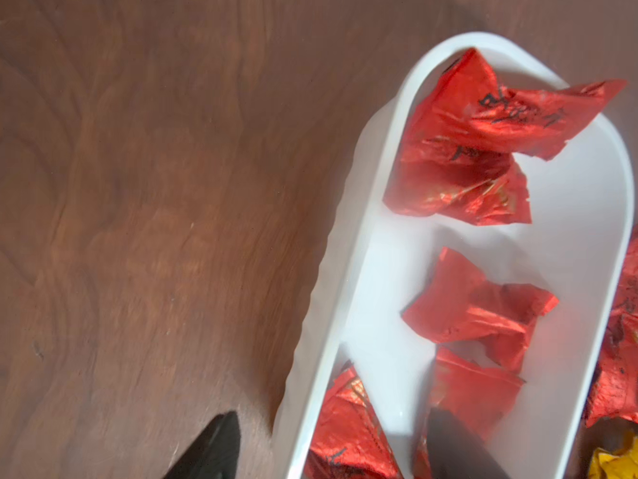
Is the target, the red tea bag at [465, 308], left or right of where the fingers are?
Right, judging by the image.
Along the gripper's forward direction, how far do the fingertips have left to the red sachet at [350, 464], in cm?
That'd be 4.5 cm.
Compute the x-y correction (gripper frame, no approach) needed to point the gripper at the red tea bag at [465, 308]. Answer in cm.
Move 7.9 cm right and 4.0 cm down.
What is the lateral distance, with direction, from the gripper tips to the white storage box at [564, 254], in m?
Roughly 0.149 m right.
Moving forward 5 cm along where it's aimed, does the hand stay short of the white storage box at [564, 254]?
yep
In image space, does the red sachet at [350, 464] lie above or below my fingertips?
In the image, the red sachet at [350, 464] is below the fingertips.
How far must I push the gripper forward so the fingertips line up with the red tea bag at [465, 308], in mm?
96 mm in the pointing direction.
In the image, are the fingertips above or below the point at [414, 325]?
The fingertips appear below the point at [414, 325] in the image.
